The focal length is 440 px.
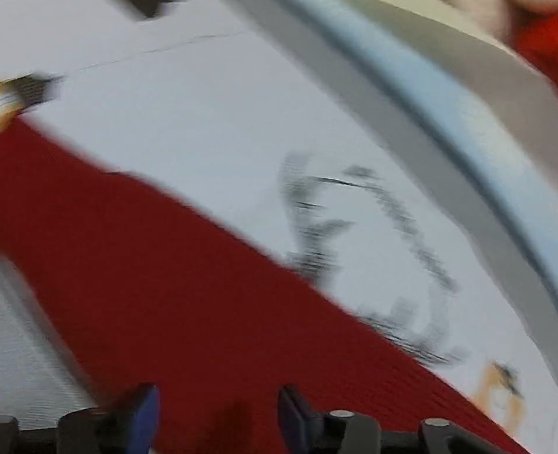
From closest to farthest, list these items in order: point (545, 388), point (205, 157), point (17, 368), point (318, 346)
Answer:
point (17, 368), point (318, 346), point (205, 157), point (545, 388)

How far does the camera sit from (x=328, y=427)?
100 mm

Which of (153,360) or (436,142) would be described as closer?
(153,360)

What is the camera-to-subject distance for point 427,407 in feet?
0.775

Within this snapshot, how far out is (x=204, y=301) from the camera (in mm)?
214

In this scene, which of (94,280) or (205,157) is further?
(205,157)

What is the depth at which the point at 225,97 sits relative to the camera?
318 mm

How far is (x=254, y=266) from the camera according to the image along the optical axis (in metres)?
0.238

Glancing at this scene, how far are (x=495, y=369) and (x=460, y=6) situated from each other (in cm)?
43.4

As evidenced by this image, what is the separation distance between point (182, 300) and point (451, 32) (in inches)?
17.62

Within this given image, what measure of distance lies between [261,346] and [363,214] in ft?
0.478

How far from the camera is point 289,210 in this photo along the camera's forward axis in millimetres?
285

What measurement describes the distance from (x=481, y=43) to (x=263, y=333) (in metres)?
0.440

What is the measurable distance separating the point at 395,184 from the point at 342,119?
0.072 meters

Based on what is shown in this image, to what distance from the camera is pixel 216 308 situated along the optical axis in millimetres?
215

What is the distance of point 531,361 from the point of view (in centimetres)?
34.7

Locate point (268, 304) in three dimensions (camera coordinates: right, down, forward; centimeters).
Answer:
(-0.5, 4.1, 23.0)

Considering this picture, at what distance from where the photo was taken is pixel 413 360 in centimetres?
25.5

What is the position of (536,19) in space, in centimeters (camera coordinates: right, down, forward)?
(39.7, -32.4, 52.6)

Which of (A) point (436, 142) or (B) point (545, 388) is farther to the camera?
(A) point (436, 142)

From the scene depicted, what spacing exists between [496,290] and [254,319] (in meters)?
0.259

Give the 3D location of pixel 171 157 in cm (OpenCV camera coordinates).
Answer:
(-6.5, -4.3, 26.2)

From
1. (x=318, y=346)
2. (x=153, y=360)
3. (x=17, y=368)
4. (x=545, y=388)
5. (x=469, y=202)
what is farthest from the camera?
(x=469, y=202)
